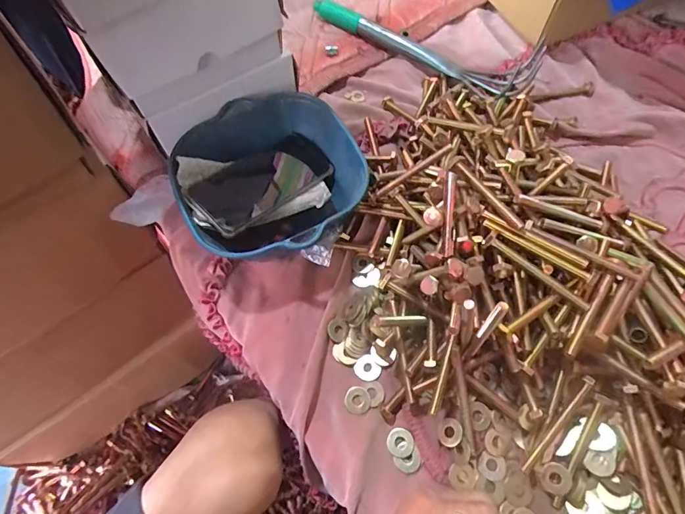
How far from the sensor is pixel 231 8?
1.294 feet

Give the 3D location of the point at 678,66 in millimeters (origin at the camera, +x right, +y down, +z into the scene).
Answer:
(481, -273, 594)

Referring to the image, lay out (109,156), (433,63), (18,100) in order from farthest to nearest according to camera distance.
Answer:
1. (433,63)
2. (109,156)
3. (18,100)

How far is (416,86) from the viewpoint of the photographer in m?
0.59

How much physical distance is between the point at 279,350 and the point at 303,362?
0.090 feet

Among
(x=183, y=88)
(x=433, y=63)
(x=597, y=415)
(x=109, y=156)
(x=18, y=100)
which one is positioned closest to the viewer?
(x=18, y=100)

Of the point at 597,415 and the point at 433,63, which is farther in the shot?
the point at 433,63

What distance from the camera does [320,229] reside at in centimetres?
39.8

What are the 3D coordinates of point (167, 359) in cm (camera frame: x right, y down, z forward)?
(-31.5, 18.4, 74.8)

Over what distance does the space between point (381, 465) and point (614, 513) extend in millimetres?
202

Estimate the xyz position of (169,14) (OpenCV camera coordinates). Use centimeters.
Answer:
(-15.0, -21.0, 36.0)

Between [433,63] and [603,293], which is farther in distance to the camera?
[433,63]

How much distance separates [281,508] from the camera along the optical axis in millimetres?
711

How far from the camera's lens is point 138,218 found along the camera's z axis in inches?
15.71

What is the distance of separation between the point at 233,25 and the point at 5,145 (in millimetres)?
230

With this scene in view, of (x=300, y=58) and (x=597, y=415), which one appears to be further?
(x=300, y=58)

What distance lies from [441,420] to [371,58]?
49.7 cm

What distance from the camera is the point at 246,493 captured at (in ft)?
1.19

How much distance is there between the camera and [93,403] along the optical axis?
692mm

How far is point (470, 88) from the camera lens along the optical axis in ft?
1.86

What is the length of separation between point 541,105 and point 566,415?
0.42 metres

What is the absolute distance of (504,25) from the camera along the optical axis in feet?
2.10

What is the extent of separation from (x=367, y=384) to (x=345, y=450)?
0.06 m
